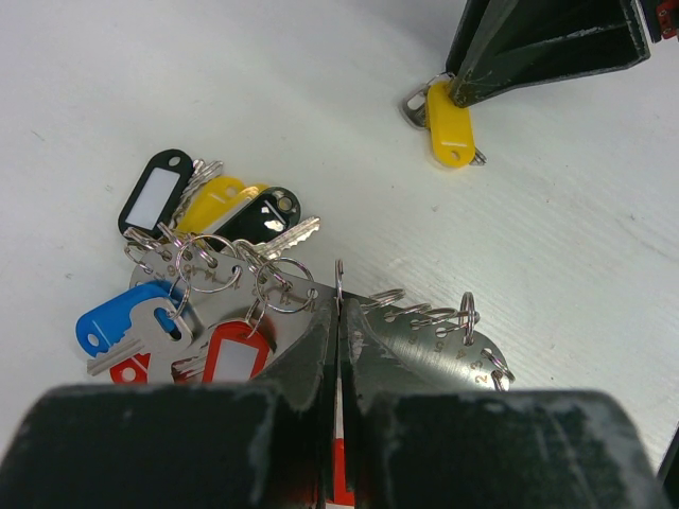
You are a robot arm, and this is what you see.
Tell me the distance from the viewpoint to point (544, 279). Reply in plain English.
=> The z-distance from the camera to point (544, 279) is 0.198 m.
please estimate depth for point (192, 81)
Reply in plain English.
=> From the lens, point (192, 81) is about 0.204 m away.
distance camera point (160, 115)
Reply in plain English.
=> Point (160, 115) sits 0.199 m from the camera.
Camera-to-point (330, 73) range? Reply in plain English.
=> The camera sees point (330, 73) at a depth of 0.211 m.
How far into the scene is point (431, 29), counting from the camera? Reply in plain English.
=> The distance from the camera to point (431, 29) comes out to 0.222 m.
